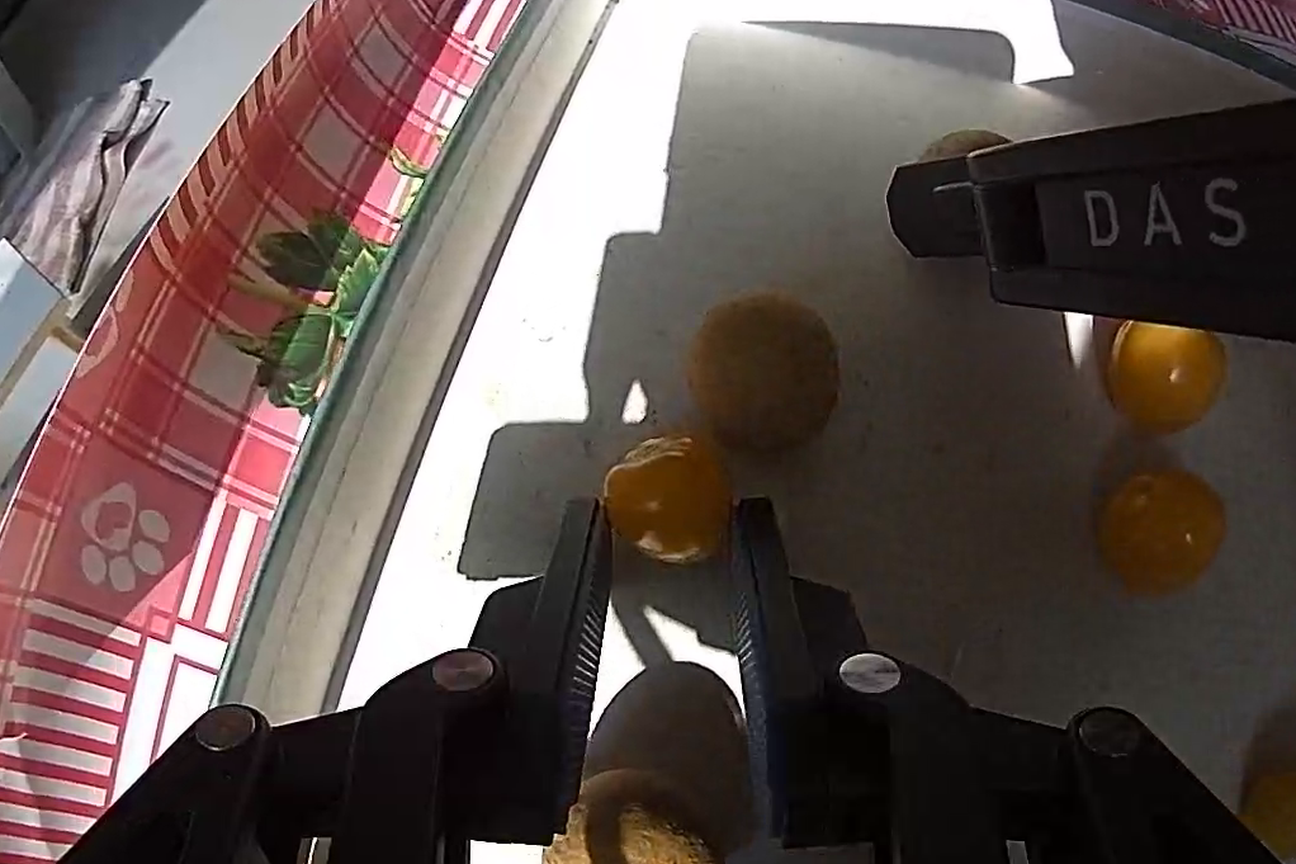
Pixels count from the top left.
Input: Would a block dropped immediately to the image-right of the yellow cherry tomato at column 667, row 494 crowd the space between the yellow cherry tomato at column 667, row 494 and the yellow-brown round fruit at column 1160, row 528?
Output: Yes.
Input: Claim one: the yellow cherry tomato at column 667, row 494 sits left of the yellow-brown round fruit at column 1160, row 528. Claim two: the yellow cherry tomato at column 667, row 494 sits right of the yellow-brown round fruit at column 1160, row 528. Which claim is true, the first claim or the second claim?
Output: The first claim.
